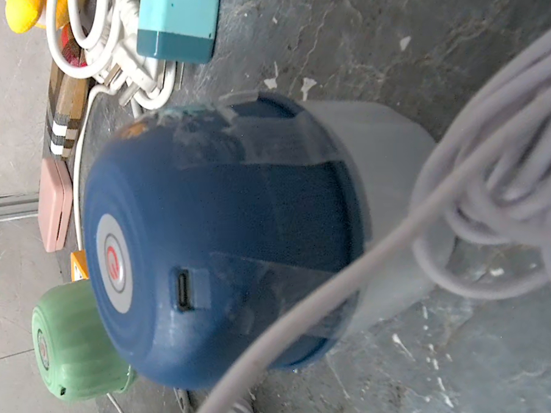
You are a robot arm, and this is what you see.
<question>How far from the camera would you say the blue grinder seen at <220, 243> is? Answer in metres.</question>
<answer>0.099 metres</answer>
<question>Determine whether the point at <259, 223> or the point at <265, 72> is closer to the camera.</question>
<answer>The point at <259, 223></answer>
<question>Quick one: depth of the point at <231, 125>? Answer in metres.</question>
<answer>0.113 metres</answer>
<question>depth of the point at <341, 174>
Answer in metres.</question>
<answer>0.123 metres</answer>
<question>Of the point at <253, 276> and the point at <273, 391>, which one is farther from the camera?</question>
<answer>The point at <273, 391></answer>
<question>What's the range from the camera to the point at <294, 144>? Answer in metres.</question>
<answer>0.120 metres</answer>
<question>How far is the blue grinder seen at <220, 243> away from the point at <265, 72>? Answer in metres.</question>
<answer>0.146 metres</answer>
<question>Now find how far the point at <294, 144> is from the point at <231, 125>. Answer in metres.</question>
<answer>0.018 metres</answer>
